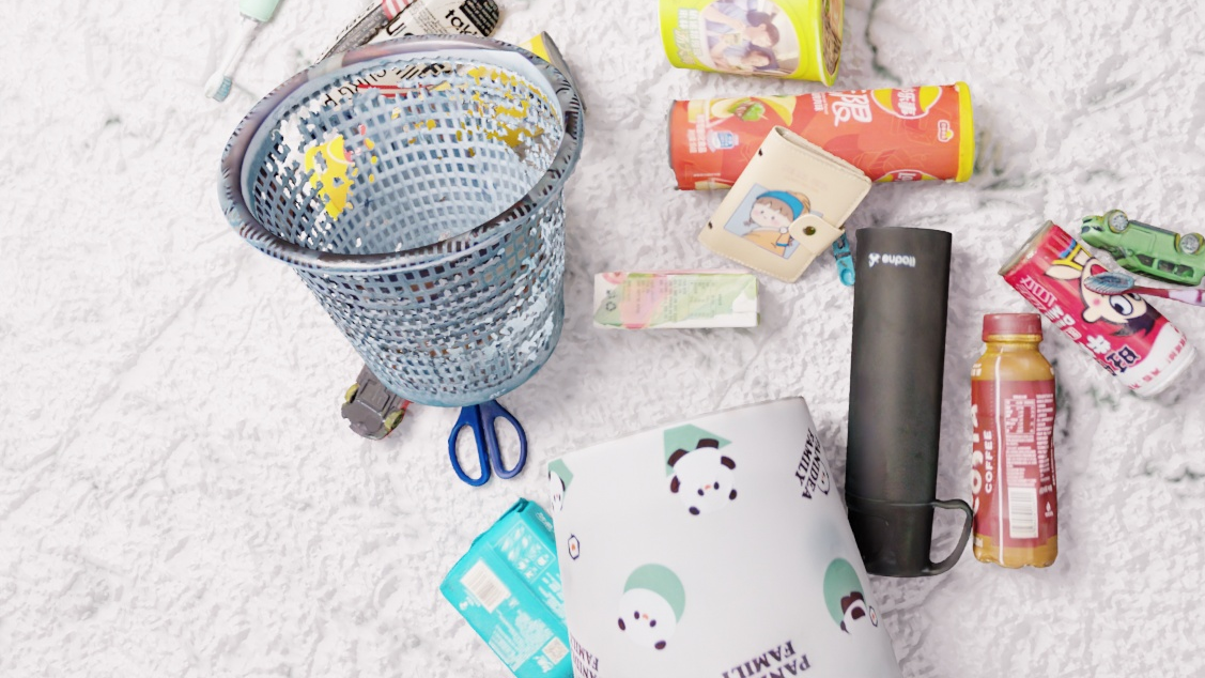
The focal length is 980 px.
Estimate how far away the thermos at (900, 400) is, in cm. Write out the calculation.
Edges: (886, 226), (913, 577)
Real span across the view ~ 25.2 cm
Apparent span = sqrt((913 - 886)**2 + (577 - 226)**2) = 352 px
Distance from the camera = focal length * real span / apparent span = 980 * 25.2 / 352 = 70.2 cm
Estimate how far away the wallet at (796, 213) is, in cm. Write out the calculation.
Edges: (822, 148), (743, 266)
Real span across the view ~ 10.2 cm
Apparent span = sqrt((822 - 743)**2 + (266 - 148)**2) = 142 px
Distance from the camera = focal length * real span / apparent span = 980 * 10.2 / 142 = 70.4 cm
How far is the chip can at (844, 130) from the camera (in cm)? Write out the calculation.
Edges: (669, 142), (973, 132)
Real span across the view ~ 22.3 cm
Apparent span = sqrt((973 - 669)**2 + (142 - 132)**2) = 304 px
Distance from the camera = focal length * real span / apparent span = 980 * 22.3 / 304 = 71.9 cm
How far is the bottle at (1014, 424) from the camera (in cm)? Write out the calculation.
Edges: (1012, 313), (1016, 567)
Real span across the view ~ 17.9 cm
Apparent span = sqrt((1016 - 1012)**2 + (567 - 313)**2) = 254 px
Distance from the camera = focal length * real span / apparent span = 980 * 17.9 / 254 = 69.1 cm
